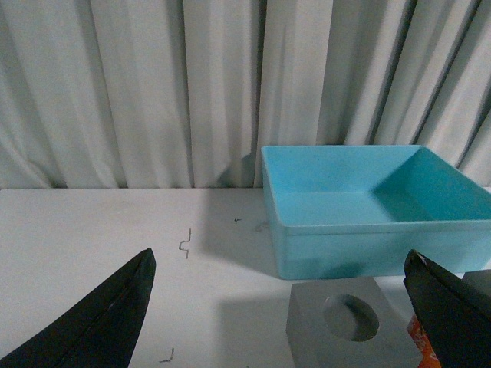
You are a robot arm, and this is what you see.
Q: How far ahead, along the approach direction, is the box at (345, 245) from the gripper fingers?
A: 22.1 cm.
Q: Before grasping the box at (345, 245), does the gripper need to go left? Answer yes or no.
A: no
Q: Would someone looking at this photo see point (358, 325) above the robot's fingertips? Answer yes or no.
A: No.
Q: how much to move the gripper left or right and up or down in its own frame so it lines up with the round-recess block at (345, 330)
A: You'd move 8.5 cm to the right and 18.9 cm down.
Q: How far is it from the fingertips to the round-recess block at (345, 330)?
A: 23.1 cm away.
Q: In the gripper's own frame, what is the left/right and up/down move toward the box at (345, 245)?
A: To center the box at (345, 245) on the tool axis, the gripper moves 11.8 cm to the right and 18.6 cm down.
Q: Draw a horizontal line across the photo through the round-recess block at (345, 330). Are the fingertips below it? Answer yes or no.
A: No.
